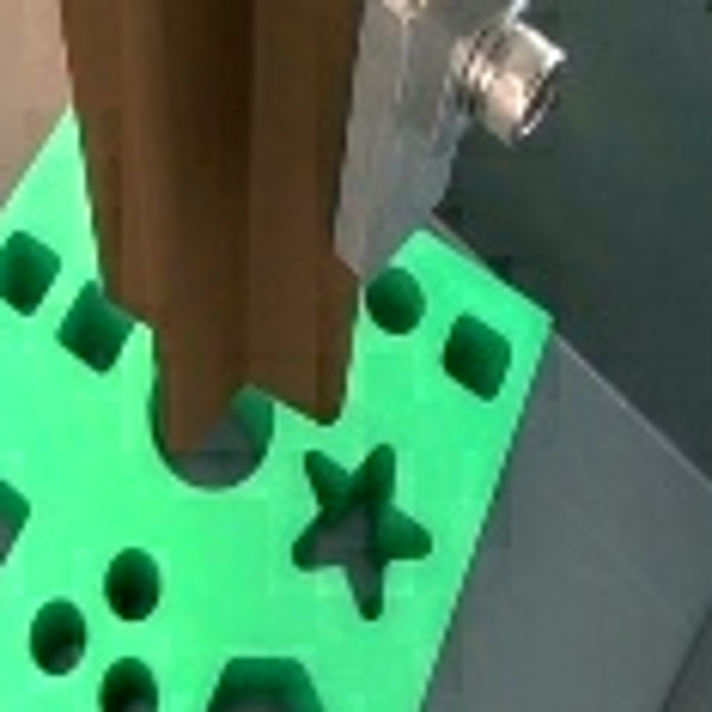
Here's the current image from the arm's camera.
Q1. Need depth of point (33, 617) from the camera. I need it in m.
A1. ~0.352 m

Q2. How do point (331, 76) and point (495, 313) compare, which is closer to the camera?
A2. Point (331, 76)

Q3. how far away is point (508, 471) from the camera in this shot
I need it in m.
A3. ~0.469 m

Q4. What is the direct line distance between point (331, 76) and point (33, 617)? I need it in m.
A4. ~0.278 m

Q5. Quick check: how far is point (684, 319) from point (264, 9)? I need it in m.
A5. ~0.367 m

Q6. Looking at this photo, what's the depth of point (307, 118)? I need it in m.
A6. ~0.129 m

